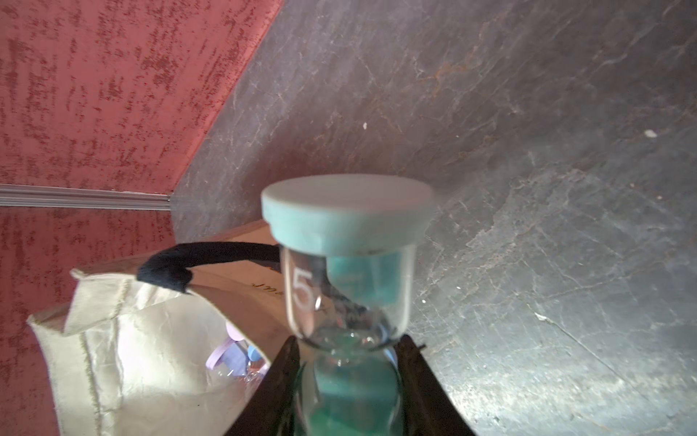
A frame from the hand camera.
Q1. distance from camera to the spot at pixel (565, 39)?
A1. 19.0 centimeters

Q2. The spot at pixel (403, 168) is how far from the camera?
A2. 27.3 centimeters

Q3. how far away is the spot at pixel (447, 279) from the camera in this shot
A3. 24.2 centimeters

